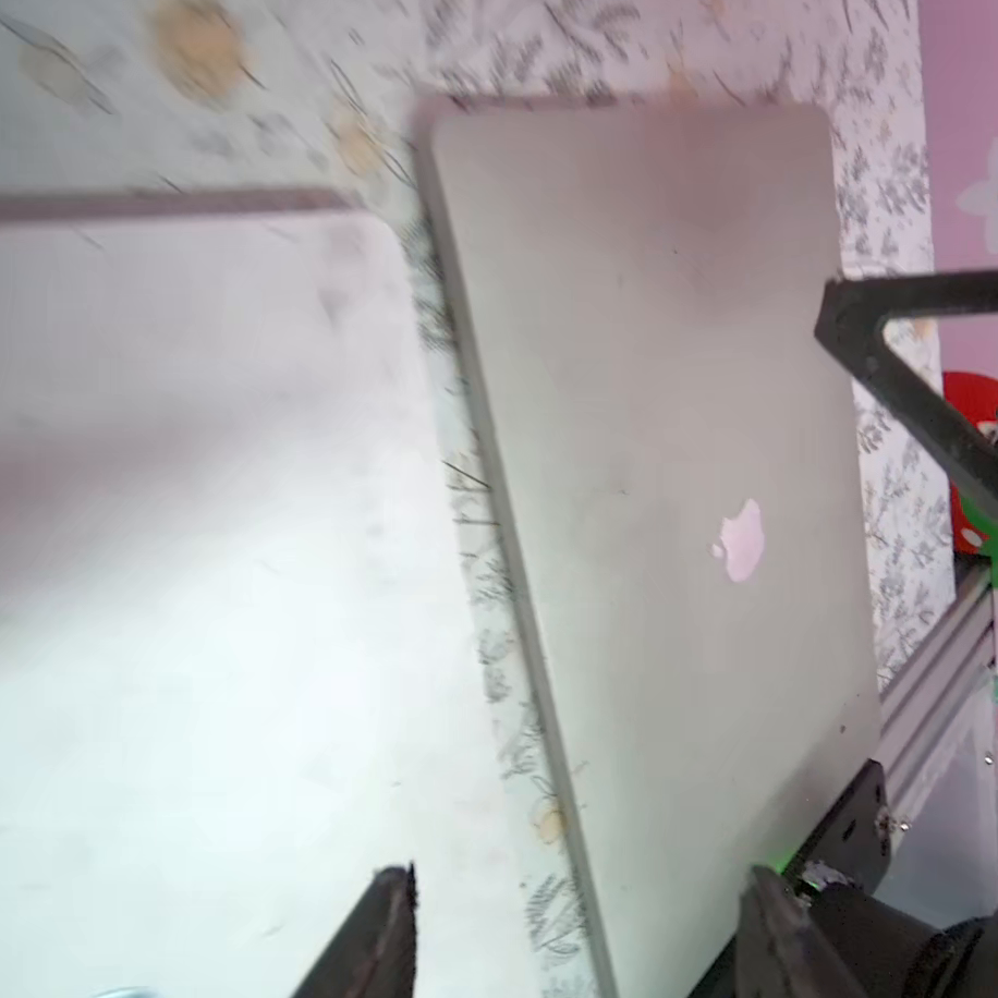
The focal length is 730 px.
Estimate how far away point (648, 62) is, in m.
0.251
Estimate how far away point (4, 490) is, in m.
0.135
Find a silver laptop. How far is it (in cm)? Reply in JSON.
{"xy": [643, 239], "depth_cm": 25.3}
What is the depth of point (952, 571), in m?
0.486
